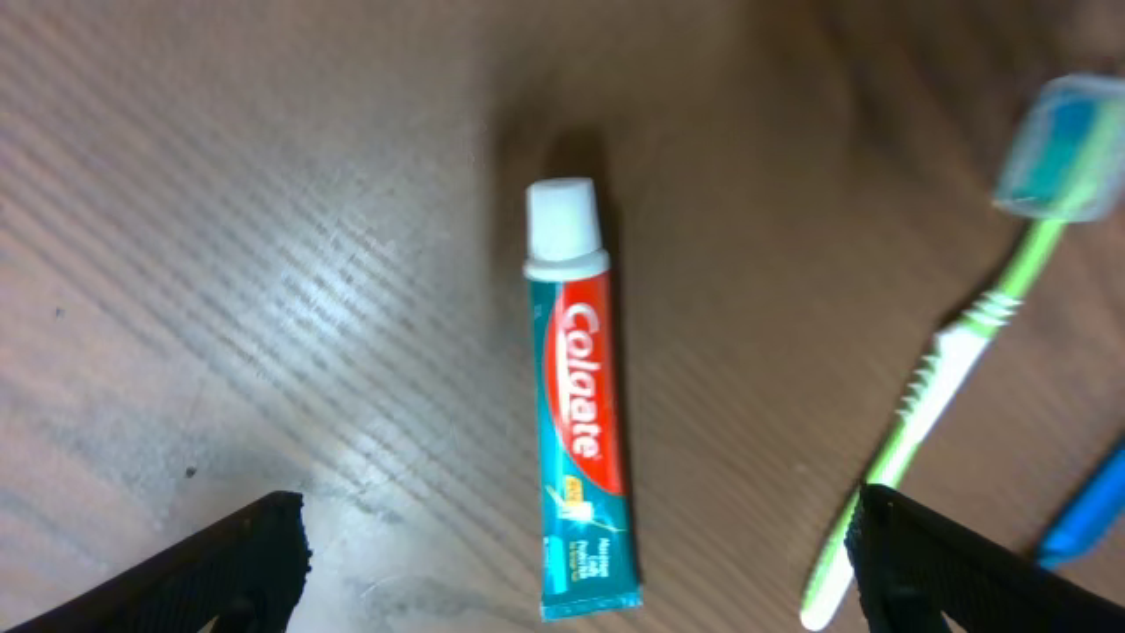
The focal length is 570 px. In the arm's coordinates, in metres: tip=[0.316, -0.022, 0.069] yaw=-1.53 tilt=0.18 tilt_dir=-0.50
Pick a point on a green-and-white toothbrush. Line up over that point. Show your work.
Green-and-white toothbrush: at (932, 396)
Spot straight below the gripper: (542, 377)
Offset right in the image: about 0.123 m
Offset up in the image: about -0.015 m
Image right, in the arm's axes = (cos(yaw), sin(yaw)) = (cos(-1.53), sin(-1.53)) = (0.041, -0.999)
Image up, in the arm's axes = (-sin(yaw), cos(yaw)) = (0.999, 0.041)
Move = offset right * image right + offset up * image up = 0.123 * (0.041, -0.999) + (-0.015) * (0.999, 0.041) = (-0.010, -0.123) m
Target = tip + move = (0.316, -0.022) + (-0.010, -0.123) = (0.306, -0.145) m
Distance to move = sqrt((-0.010)^2 + (-0.123)^2) = 0.123 m
Lined up already (within 0.02 m)? 0.123 >= 0.02, so no
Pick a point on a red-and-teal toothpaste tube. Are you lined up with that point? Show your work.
Red-and-teal toothpaste tube: at (577, 438)
Spot straight below the gripper: (542, 377)
Offset right in the image: about 0.009 m
Offset up in the image: about -0.019 m
Image right, in the arm's axes = (cos(yaw), sin(yaw)) = (cos(-1.53), sin(-1.53)) = (0.041, -0.999)
Image up, in the arm's axes = (-sin(yaw), cos(yaw)) = (0.999, 0.041)
Move = offset right * image right + offset up * image up = 0.009 * (0.041, -0.999) + (-0.019) * (0.999, 0.041) = (-0.019, -0.010) m
Target = tip + move = (0.316, -0.022) + (-0.019, -0.010) = (0.297, -0.032) m
Distance to move = sqrt((-0.019)^2 + (-0.010)^2) = 0.021 m
Lined up (within 0.02 m)? 0.021 >= 0.02, so no
